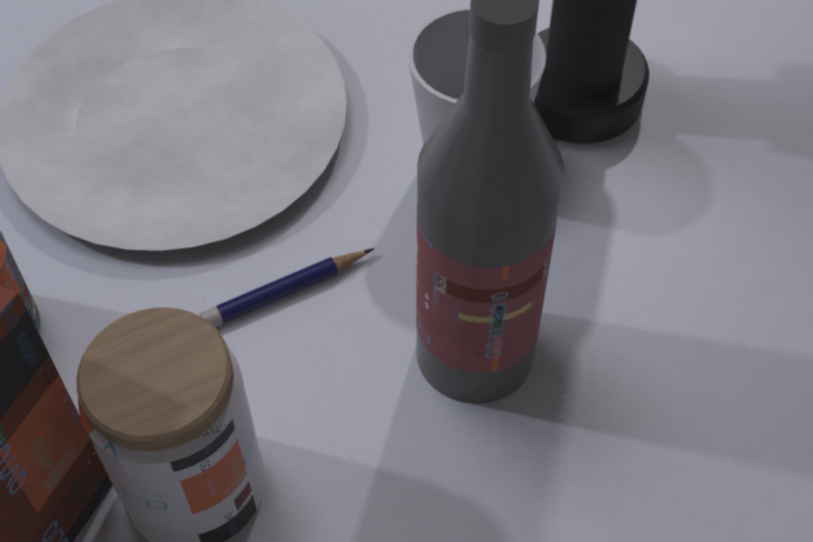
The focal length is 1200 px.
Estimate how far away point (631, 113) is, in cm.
85.6
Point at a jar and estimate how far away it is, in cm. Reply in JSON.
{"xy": [172, 425], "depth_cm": 58.4}
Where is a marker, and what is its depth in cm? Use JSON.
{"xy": [279, 288], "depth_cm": 78.5}
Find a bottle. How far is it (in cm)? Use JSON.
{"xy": [486, 217], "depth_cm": 59.4}
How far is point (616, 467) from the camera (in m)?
0.726
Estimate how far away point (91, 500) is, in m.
0.700
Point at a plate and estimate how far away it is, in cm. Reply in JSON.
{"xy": [171, 121], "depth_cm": 87.8}
